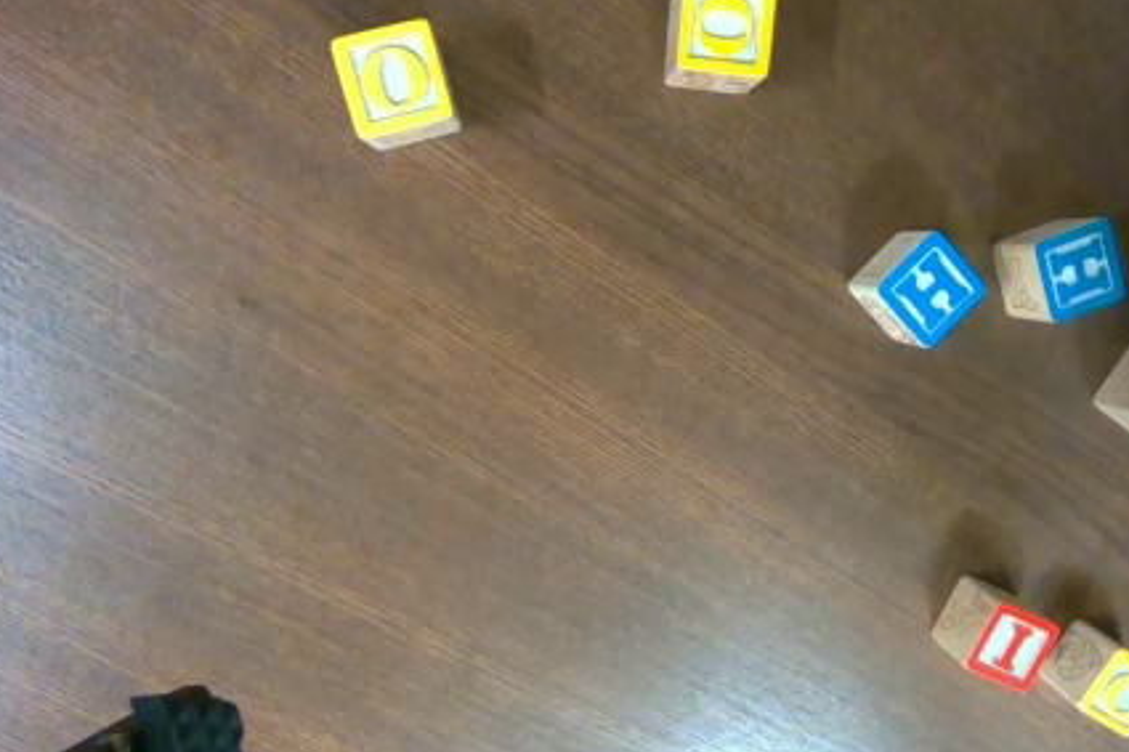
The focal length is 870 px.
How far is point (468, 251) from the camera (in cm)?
30.5
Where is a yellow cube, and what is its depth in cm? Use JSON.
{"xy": [723, 3], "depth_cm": 27.1}
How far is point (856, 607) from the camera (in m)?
0.352
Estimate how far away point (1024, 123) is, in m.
0.323
